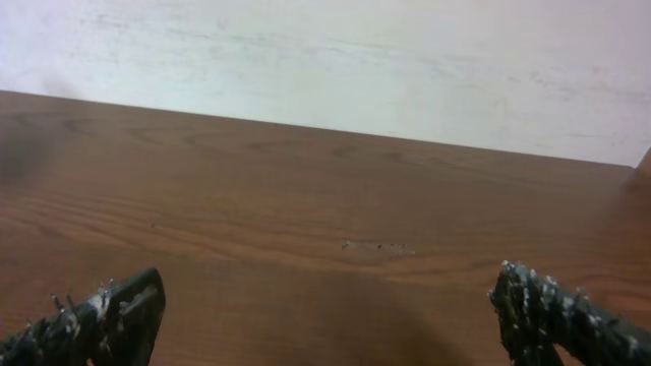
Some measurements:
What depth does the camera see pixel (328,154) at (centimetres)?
52.6 cm.
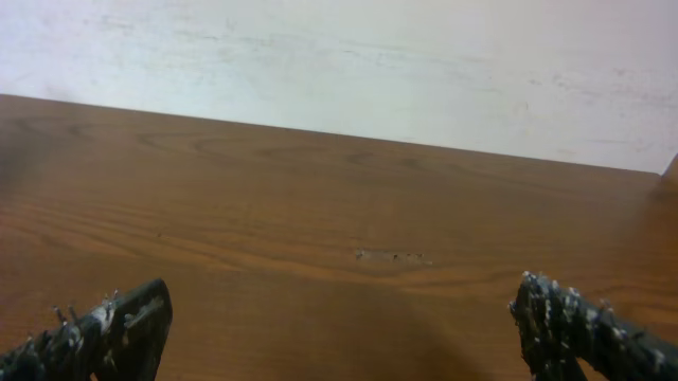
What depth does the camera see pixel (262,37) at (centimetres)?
51.9 cm.
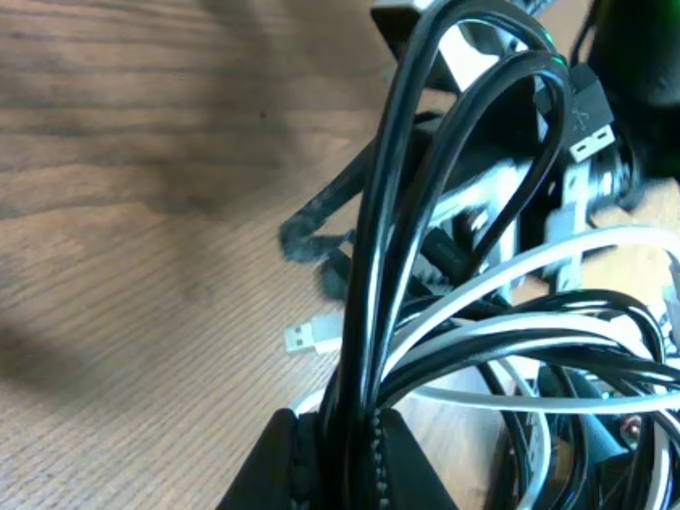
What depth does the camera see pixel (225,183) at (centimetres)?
26.3 cm.
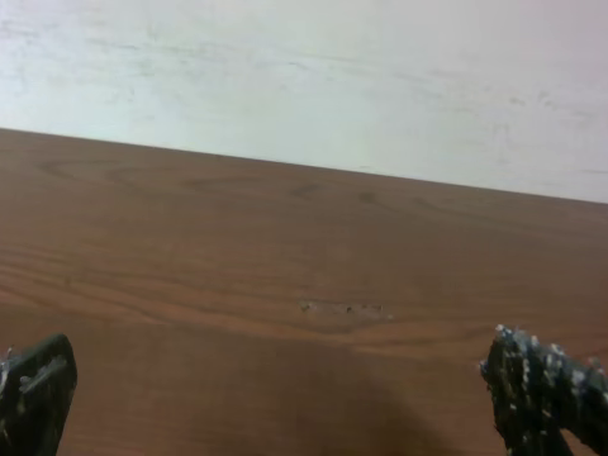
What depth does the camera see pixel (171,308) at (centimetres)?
33.3 cm.
